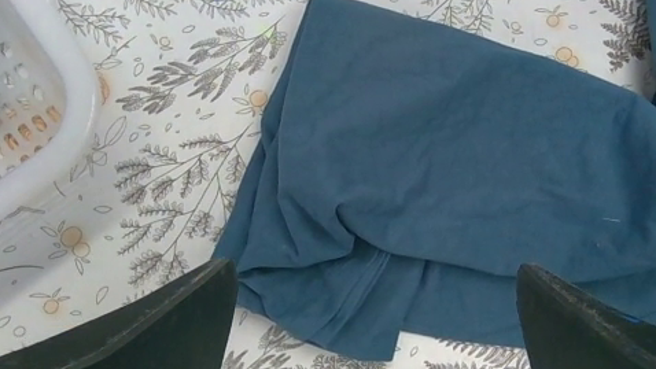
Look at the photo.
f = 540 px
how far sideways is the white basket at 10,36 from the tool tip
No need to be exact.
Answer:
Left: 22 cm
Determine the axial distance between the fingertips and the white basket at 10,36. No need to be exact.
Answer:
20 cm
